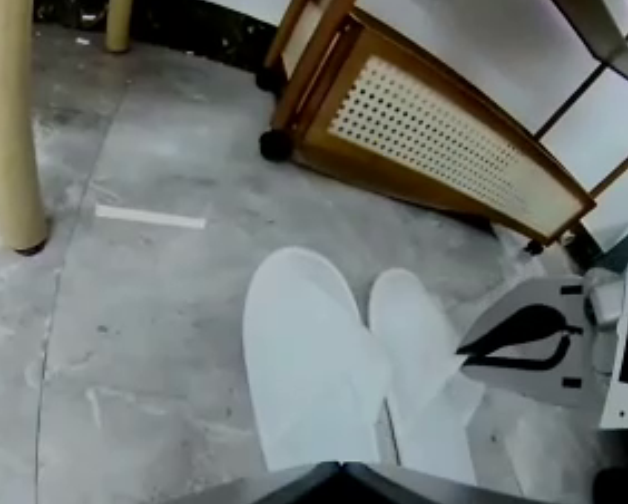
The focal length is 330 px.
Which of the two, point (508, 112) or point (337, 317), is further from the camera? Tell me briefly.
Point (508, 112).
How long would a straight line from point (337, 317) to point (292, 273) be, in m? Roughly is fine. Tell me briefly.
0.05 m or so.
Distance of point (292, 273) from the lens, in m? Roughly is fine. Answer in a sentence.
It's 0.29 m away.
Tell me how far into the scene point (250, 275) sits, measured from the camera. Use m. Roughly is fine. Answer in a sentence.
It's 0.29 m away.
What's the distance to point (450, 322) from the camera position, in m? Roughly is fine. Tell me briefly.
Maybe 0.38 m.
